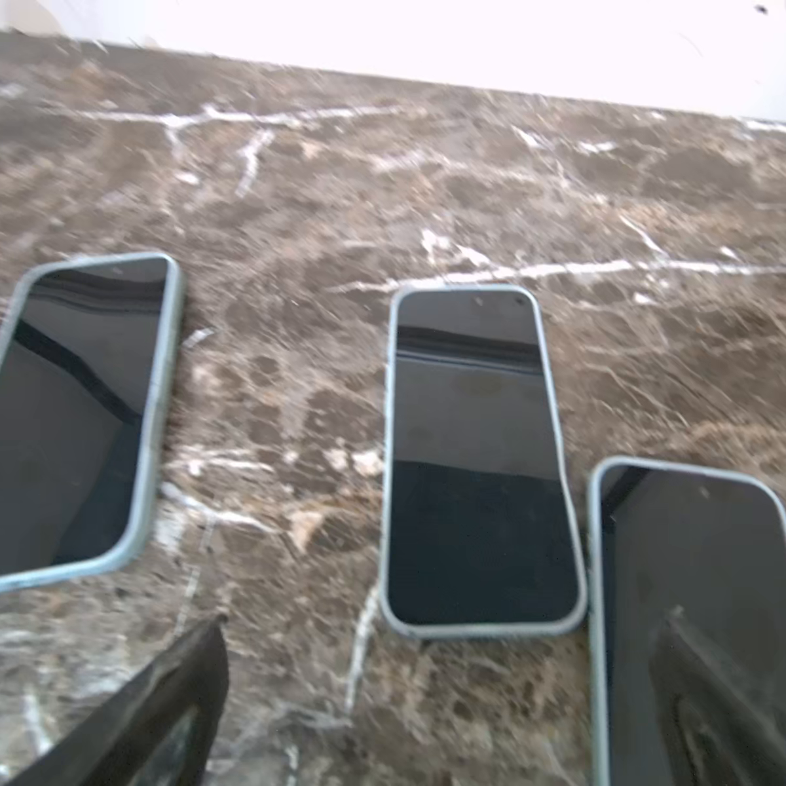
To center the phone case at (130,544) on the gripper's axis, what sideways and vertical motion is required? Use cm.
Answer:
Left: 11.3 cm, then down: 3.4 cm.
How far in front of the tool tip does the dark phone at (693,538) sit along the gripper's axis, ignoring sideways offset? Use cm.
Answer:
6.2 cm.
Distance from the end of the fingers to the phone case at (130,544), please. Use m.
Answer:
0.133 m.
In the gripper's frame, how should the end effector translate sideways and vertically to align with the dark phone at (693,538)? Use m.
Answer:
Right: 0.099 m, then down: 0.034 m.
